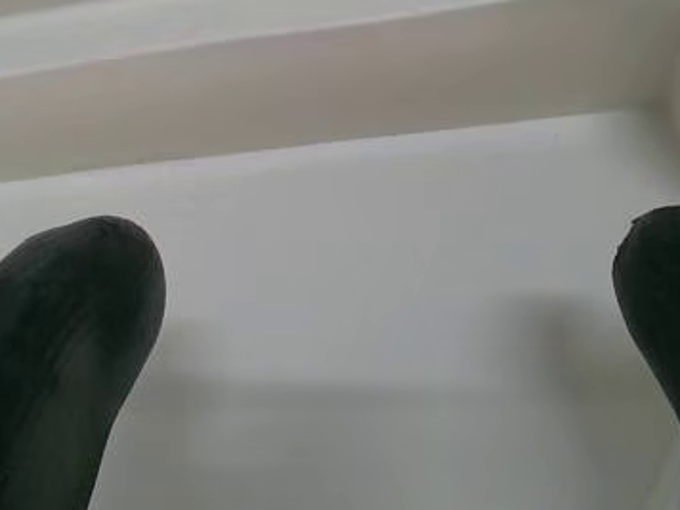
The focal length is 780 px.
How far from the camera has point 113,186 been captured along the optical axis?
0.169m

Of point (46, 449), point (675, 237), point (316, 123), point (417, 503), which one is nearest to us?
point (46, 449)

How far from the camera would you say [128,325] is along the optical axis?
0.088m

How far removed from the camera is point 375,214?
0.482 ft

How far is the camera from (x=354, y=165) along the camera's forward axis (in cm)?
15.4

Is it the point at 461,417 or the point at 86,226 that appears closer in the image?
the point at 86,226

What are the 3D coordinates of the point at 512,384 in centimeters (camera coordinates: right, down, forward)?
(2.7, 2.0, 12.2)

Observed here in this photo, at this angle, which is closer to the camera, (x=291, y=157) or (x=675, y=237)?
(x=675, y=237)

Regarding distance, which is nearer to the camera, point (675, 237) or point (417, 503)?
point (675, 237)

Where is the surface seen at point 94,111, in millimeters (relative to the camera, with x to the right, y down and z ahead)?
(-51, -30, 157)

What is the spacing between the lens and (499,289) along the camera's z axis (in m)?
0.132

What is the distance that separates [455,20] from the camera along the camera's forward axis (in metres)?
0.132

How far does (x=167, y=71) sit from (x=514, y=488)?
96 mm

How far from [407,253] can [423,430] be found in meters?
0.033

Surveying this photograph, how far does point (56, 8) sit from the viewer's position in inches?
7.63

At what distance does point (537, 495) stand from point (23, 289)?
0.257 feet

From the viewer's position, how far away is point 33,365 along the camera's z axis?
65mm

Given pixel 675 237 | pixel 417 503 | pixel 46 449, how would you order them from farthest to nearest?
pixel 417 503 > pixel 675 237 > pixel 46 449

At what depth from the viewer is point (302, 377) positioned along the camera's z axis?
13.1 centimetres

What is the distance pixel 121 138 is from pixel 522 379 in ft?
0.316

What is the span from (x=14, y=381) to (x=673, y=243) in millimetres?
70

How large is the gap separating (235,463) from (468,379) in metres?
0.039

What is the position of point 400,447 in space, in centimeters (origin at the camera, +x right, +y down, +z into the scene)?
(1.0, 3.0, 12.2)
